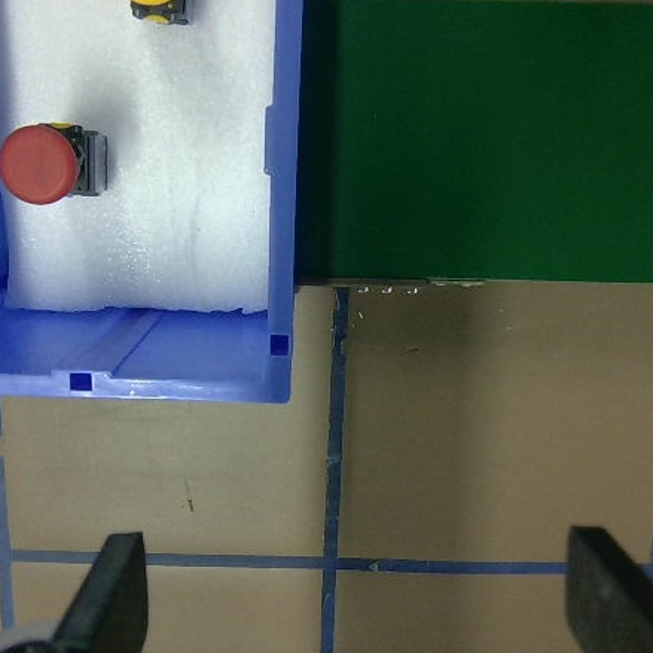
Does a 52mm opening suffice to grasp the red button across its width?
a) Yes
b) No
a
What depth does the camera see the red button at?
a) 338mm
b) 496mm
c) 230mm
a
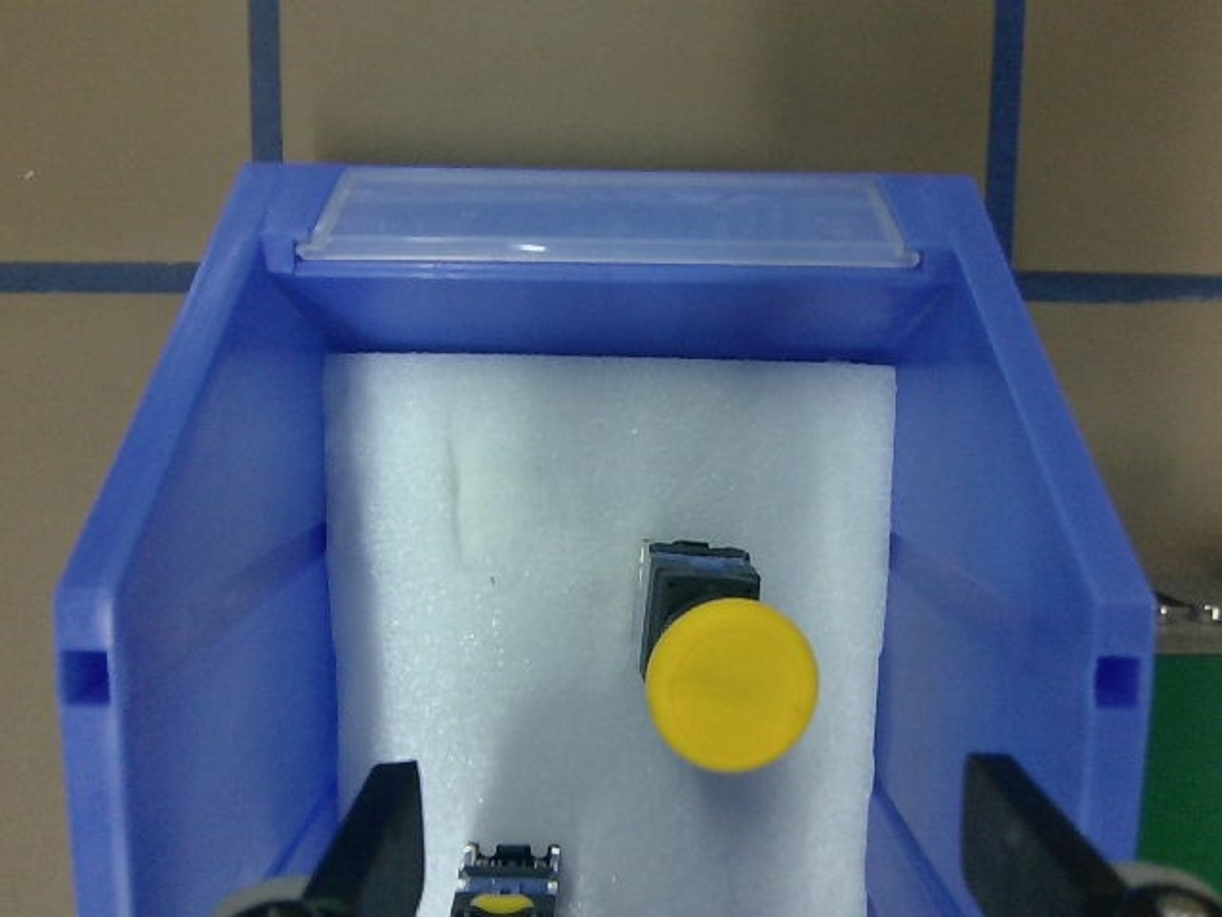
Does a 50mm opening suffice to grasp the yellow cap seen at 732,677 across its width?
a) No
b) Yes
b
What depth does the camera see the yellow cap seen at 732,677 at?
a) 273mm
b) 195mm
b
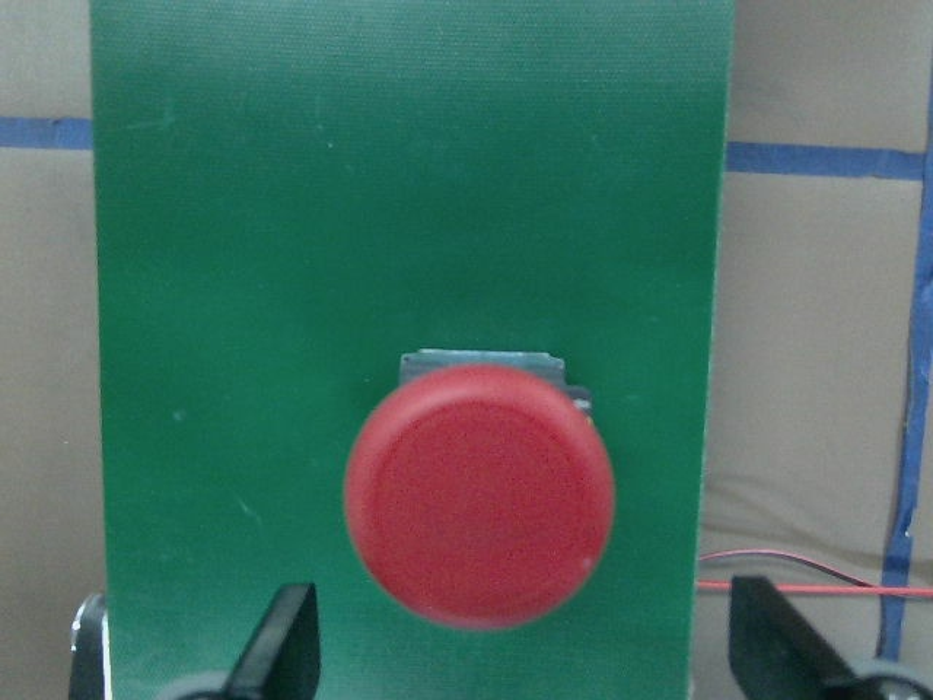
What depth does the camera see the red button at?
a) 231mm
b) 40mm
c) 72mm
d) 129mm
d
